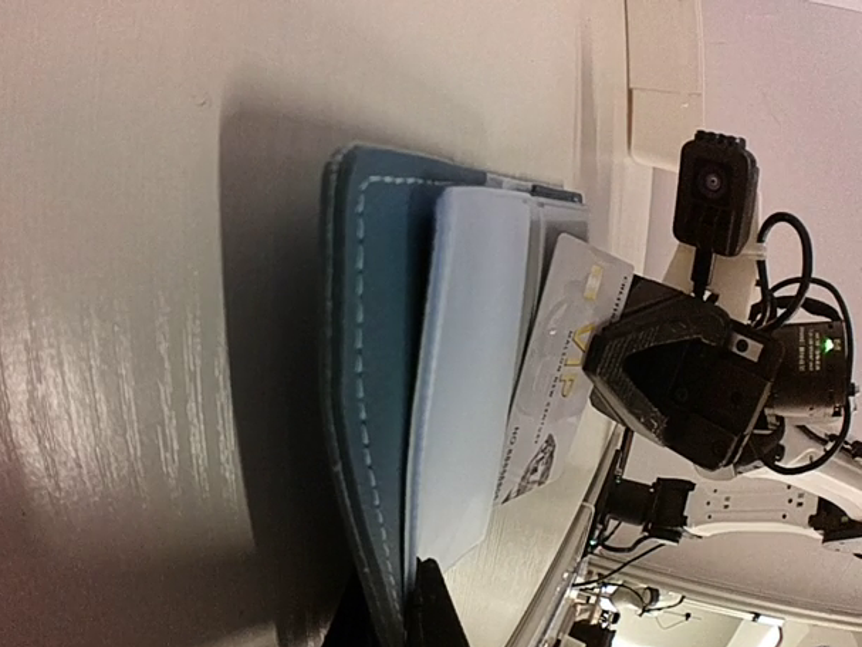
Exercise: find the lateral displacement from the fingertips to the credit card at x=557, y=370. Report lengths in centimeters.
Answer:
5.1 right
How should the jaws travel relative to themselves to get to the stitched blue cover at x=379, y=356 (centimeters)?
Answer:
0.2 left, then 5.8 up, then 0.7 back
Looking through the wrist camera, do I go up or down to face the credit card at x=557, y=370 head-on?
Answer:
up
